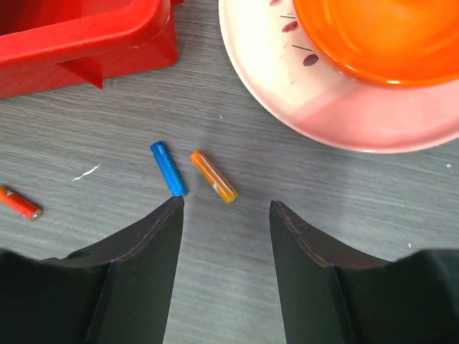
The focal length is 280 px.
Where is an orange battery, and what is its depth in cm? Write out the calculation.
Location: (198, 158)
Edges: (193, 153), (233, 199)
Apparent size = sqrt((233 - 193)**2 + (199 - 153)**2) = 61 px
Physical size ~ 4.2 cm
Depth = focal length * physical size / apparent size = 280 * 4.2 / 61 = 19.3 cm
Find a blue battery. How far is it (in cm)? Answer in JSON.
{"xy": [169, 171], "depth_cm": 19.5}
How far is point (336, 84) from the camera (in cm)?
18.3
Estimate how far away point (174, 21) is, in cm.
20.9
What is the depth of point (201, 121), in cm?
20.2
